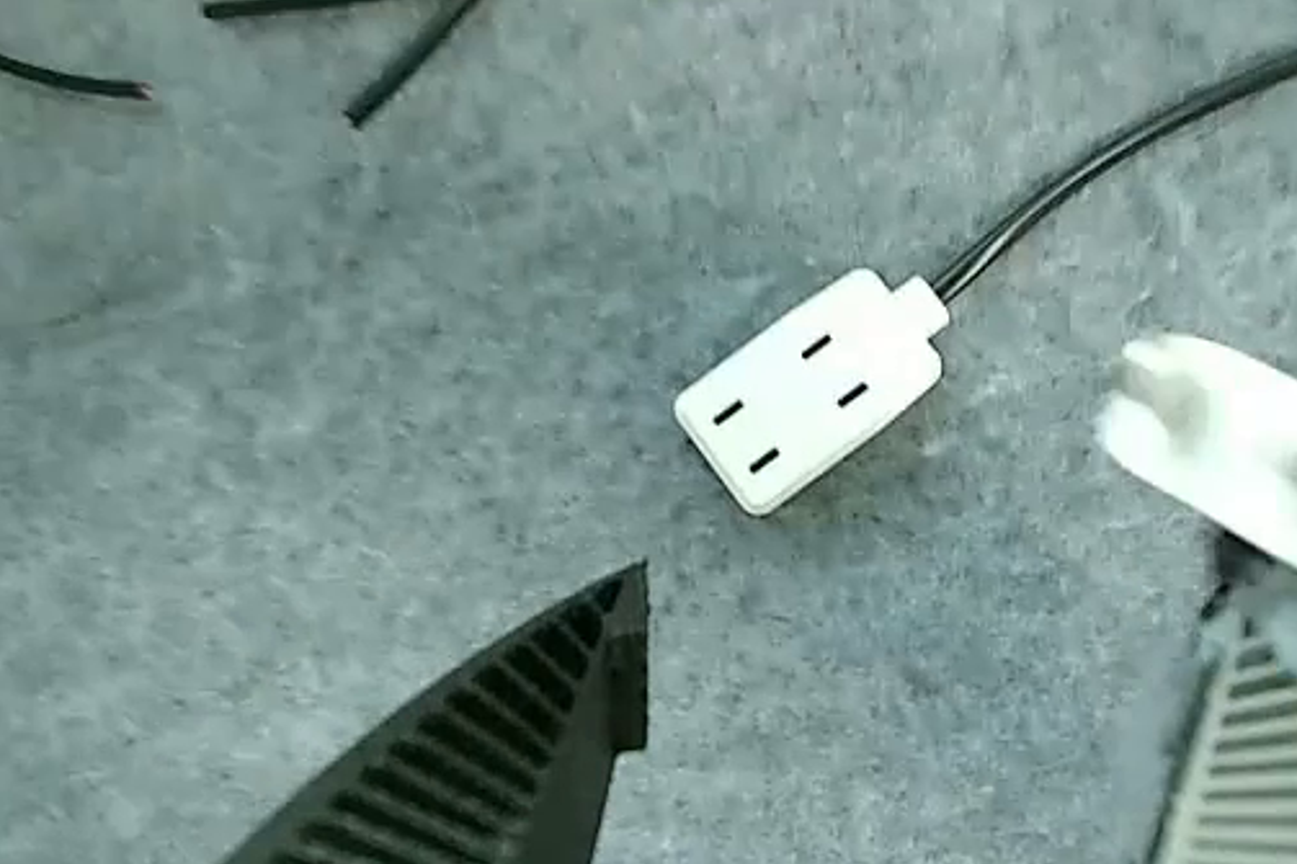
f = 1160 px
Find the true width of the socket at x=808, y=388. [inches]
about 1.2 in
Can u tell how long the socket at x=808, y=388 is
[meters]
about 0.057 m
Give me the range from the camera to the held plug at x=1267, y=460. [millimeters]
about 103 mm
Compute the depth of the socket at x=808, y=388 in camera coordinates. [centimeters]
about 22.9 cm
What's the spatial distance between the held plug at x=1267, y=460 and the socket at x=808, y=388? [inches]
about 5.1 in
